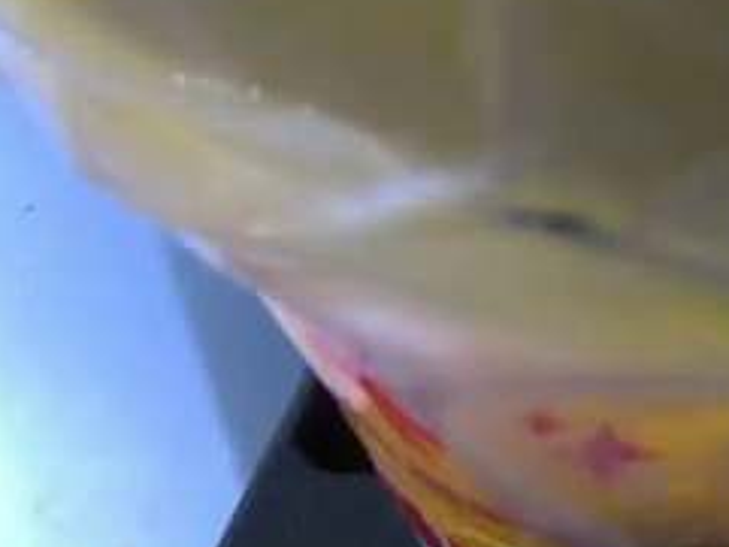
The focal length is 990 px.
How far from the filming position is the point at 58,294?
0.30m

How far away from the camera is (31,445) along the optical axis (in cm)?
28.1

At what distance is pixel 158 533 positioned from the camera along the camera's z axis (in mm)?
262

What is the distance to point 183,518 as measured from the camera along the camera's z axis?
0.26 m

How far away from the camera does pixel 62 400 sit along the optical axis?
0.29 meters

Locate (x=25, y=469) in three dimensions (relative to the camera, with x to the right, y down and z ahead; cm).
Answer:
(-8.7, 5.1, 27.9)

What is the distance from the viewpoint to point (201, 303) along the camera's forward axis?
0.29 meters

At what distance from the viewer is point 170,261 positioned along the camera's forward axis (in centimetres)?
30.0

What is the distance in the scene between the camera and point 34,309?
30.2 centimetres

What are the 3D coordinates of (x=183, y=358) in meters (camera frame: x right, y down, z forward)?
(-0.048, 0.023, 0.284)

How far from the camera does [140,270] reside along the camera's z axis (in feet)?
0.99

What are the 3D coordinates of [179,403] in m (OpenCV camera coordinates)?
(-0.048, 0.034, 0.278)
